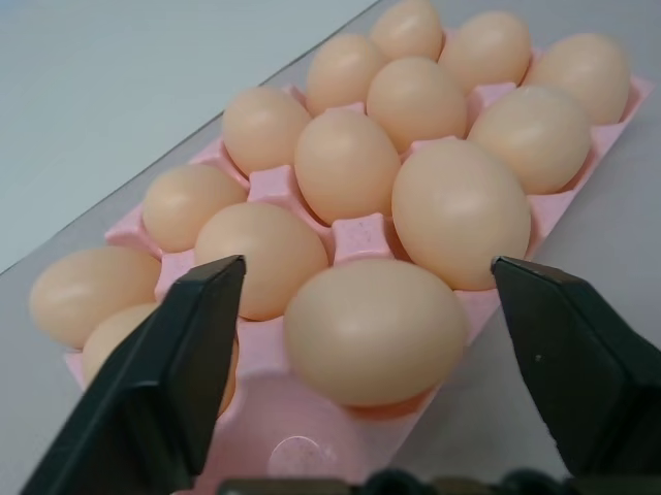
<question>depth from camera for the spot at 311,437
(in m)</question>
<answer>0.116 m</answer>
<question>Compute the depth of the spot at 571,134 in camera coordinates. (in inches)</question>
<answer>5.2 in</answer>
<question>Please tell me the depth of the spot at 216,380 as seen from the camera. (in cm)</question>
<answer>7.8 cm</answer>
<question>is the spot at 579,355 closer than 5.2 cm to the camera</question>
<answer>No</answer>
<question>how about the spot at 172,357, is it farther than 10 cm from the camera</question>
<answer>No</answer>
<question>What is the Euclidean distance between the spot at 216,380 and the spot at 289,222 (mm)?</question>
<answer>62 mm</answer>
